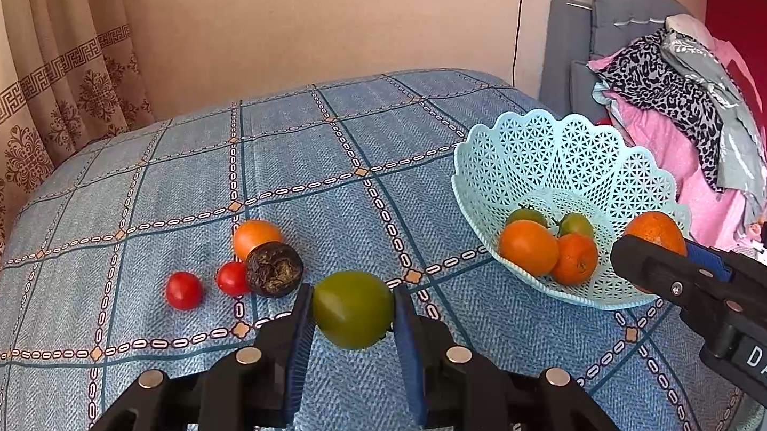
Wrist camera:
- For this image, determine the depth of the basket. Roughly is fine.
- approx. 29 cm
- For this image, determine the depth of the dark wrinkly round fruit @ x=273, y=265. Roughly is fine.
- approx. 21 cm
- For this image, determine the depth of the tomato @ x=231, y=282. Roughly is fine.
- approx. 21 cm
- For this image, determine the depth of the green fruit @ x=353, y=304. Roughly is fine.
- approx. 11 cm
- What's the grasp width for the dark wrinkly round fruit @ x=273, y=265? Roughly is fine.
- approx. 4 cm
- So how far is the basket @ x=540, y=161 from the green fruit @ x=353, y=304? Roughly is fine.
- approx. 27 cm
